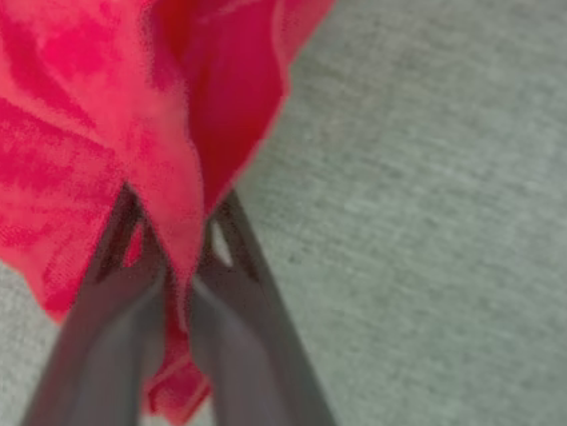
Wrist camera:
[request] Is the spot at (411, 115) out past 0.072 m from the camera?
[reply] yes
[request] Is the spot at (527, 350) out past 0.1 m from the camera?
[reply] yes
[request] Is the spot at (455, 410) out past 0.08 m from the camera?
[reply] yes
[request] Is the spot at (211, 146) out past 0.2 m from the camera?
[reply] no
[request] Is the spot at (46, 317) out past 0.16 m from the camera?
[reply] no
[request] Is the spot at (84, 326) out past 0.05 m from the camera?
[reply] yes
